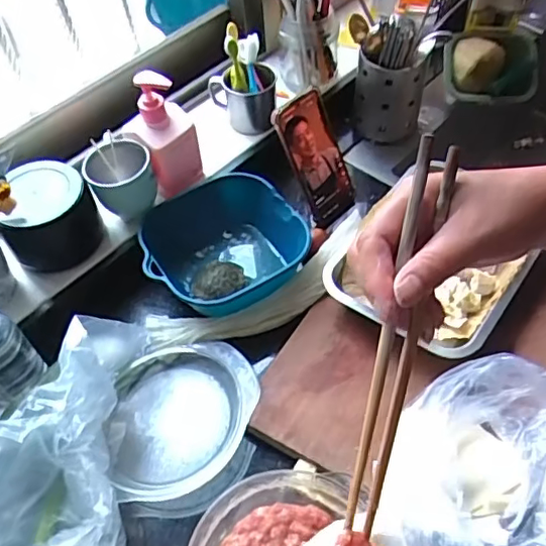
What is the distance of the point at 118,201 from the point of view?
0.689 metres

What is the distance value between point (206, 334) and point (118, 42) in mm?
580

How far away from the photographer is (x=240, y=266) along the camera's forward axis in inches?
28.66

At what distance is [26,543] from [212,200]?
42.8 centimetres

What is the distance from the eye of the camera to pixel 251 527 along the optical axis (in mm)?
521

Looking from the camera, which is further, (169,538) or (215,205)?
(215,205)

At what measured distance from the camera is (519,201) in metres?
0.312

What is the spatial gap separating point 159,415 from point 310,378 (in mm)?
166

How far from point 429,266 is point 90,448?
37.9cm

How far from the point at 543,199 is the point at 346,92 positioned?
62.3 centimetres

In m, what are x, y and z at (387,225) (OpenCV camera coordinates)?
(0.062, -0.026, 0.315)

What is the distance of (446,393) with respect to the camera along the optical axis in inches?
20.71

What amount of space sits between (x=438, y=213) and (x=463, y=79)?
1.985ft

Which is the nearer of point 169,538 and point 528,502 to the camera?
point 528,502

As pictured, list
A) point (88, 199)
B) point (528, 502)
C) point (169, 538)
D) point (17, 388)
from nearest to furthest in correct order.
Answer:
point (528, 502) → point (169, 538) → point (17, 388) → point (88, 199)

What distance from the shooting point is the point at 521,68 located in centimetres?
83.3

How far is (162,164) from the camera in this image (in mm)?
711

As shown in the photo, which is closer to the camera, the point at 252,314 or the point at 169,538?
the point at 169,538

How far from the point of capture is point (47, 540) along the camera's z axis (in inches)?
20.37

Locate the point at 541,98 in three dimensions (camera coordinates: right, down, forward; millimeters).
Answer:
(497, -323, 1081)

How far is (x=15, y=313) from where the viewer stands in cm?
66.2

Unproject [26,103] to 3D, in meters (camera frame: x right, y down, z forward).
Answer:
(-0.371, -0.255, 0.897)

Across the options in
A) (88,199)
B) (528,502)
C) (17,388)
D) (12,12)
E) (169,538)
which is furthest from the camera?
(12,12)
